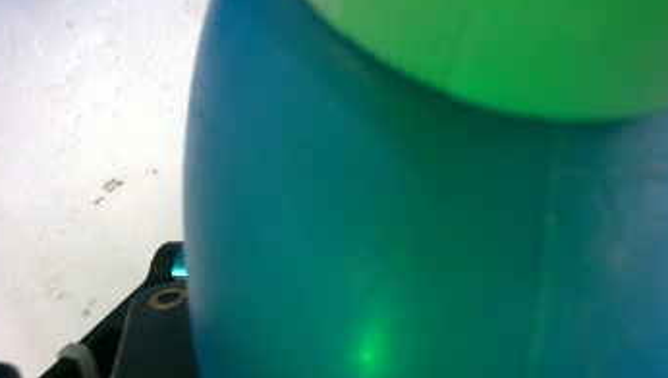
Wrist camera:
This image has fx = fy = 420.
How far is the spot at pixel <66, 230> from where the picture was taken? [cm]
Approximately 20.3cm.
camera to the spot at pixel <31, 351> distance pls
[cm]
About 18.2cm from the camera.
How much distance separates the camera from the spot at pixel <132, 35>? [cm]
The depth is 24.7cm.
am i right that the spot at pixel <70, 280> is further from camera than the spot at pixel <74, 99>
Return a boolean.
False
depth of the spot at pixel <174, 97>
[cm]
That's 23.0cm.
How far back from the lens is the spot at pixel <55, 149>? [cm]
The camera is 21.9cm from the spot at pixel <55, 149>.
